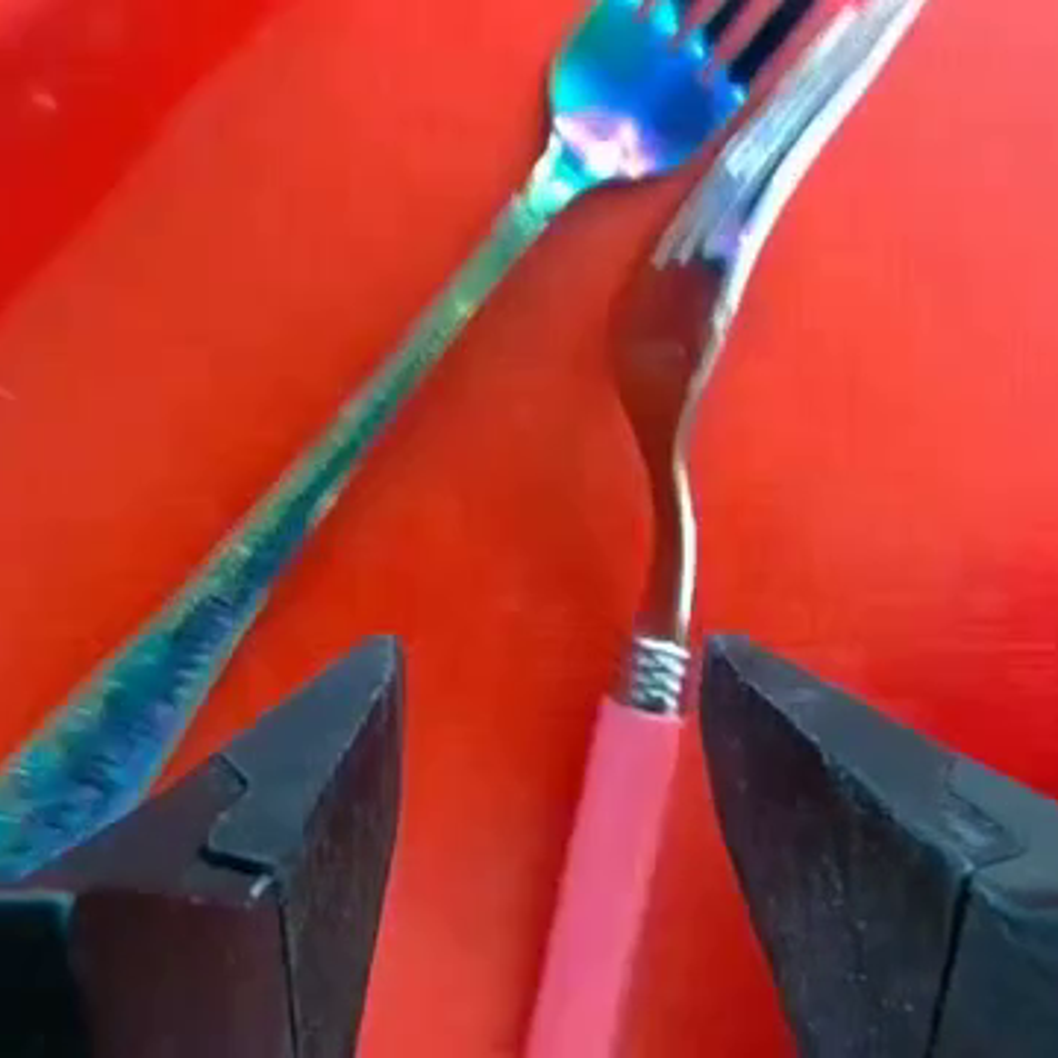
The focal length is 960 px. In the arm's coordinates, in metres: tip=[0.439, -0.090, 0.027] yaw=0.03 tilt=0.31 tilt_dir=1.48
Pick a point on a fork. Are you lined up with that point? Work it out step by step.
Fork: pixel (260, 592)
Going straight down, the gripper lands at: (552, 656)
Error right in the image ≈ -0.039 m
Error up in the image ≈ 0.009 m
Image right, in the arm's axes = (cos(yaw), sin(yaw)) = (cos(0.03), sin(0.03)) = (1.000, 0.030)
Image up, in the arm's axes = (-sin(yaw), cos(yaw)) = (-0.030, 1.000)
Move = error right × image right + error up × image up = -0.039 × (1.000, 0.030) + 0.009 × (-0.030, 1.000) = (-0.039, 0.008) m
New position = tip + move = (0.439, -0.090) + (-0.039, 0.008) = (0.400, -0.082) m
Length of the move = √((-0.039)² + 0.008²) = 0.040 m
Lined up (within 0.02 m)? 0.040 ≥ 0.02, so no
